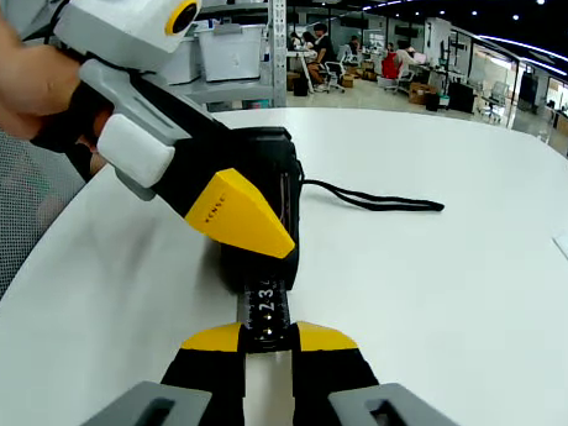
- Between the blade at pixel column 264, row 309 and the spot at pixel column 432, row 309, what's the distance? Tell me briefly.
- approx 107 mm
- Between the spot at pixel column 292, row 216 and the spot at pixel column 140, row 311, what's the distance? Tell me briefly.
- approx 112 mm
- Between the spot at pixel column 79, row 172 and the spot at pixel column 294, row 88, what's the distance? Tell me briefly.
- approx 4008 mm
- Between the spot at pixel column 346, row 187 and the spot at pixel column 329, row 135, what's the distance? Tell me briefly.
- approx 151 mm
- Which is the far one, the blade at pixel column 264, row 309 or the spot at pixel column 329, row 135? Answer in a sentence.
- The spot at pixel column 329, row 135 sits farther back.
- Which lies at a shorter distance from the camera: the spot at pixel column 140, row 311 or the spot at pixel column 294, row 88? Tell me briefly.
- the spot at pixel column 140, row 311
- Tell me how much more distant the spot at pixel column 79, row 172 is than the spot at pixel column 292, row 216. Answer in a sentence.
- The spot at pixel column 79, row 172 is farther by 130 mm.
